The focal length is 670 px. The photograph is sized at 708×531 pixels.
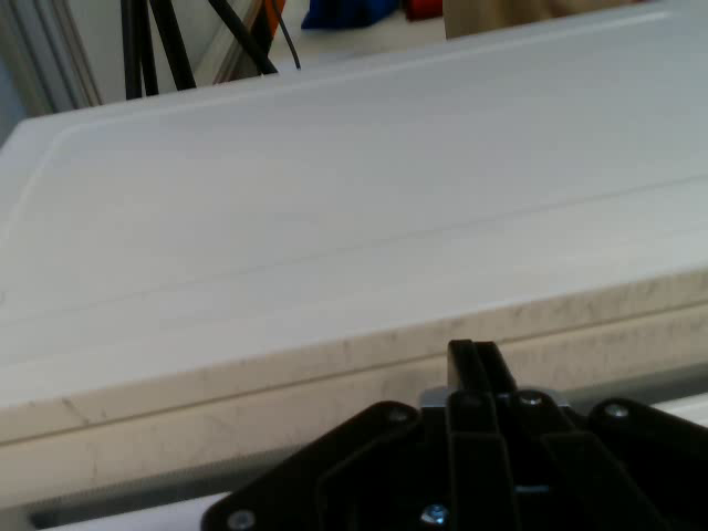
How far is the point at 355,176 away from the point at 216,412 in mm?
137

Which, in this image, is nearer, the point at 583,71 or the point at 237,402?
the point at 237,402

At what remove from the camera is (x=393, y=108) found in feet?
1.251

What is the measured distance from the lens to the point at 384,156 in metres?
0.333

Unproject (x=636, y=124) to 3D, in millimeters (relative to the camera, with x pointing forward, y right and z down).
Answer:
(321, 134, -67)

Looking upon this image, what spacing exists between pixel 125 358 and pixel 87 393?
16 millimetres

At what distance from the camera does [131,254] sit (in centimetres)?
28.8

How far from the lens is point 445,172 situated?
310mm

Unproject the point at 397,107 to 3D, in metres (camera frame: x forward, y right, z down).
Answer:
(0.382, 0.024, -0.090)

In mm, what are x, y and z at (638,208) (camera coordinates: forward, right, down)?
(261, 110, -22)

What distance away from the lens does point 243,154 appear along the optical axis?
0.359 metres

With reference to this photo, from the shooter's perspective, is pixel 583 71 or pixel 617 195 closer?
pixel 617 195

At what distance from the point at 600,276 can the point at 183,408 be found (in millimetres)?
149

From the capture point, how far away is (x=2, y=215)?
336 millimetres

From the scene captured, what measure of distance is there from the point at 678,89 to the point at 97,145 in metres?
0.322

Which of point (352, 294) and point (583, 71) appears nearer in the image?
point (352, 294)

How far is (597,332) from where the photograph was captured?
235 millimetres

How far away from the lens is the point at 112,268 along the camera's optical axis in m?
0.282

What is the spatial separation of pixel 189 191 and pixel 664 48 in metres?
0.285

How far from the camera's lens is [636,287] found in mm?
227

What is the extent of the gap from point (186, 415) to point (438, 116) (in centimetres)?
21.4
